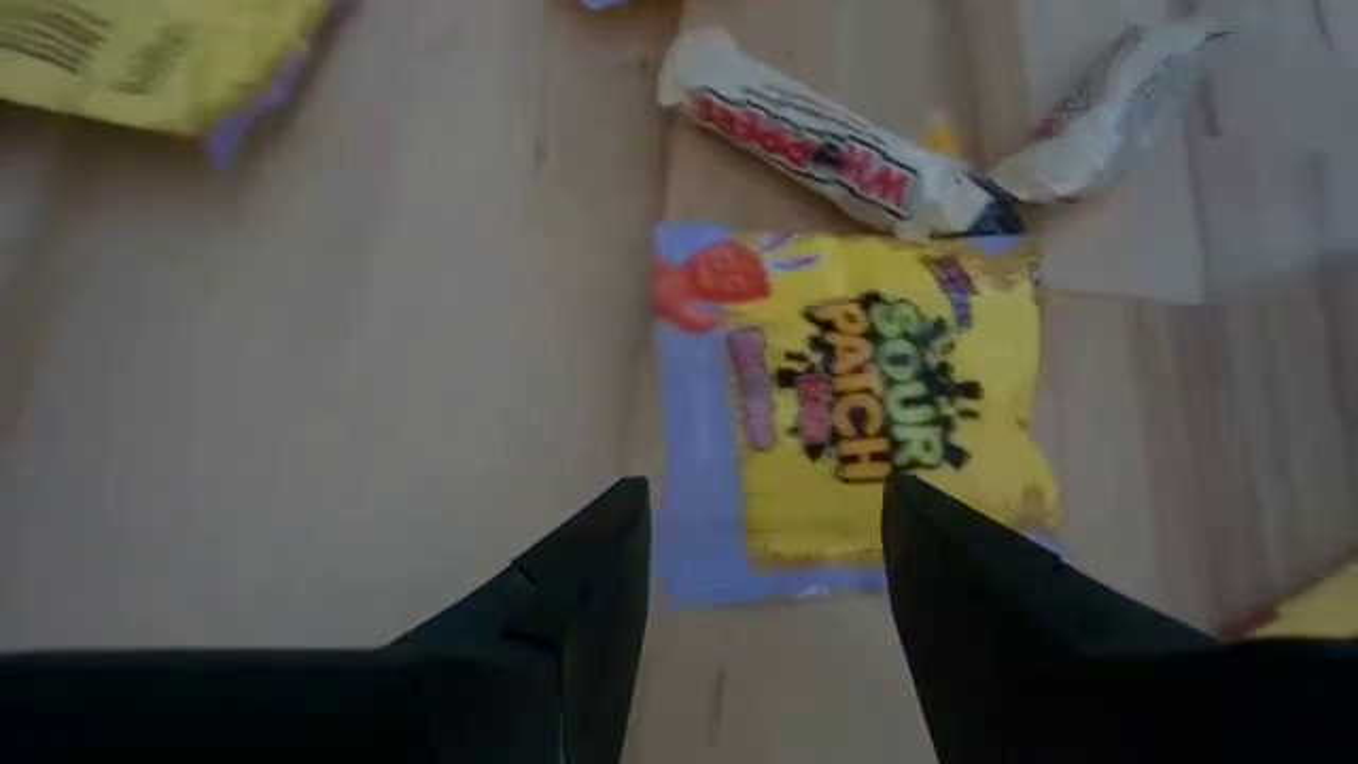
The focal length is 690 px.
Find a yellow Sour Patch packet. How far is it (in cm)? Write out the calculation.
Pixel: (888, 332)
Endpoints: (734, 406), (1037, 379)
Apparent size = sqrt((1037 - 734)**2 + (406 - 379)**2) = 304 px
Real size ~ 6.5 cm
Distance from the camera = focal length * real size / apparent size = 690 * 6.5 / 304 = 14.8 cm
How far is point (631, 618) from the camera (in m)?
0.09
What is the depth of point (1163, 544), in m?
0.15
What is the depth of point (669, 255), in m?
0.14
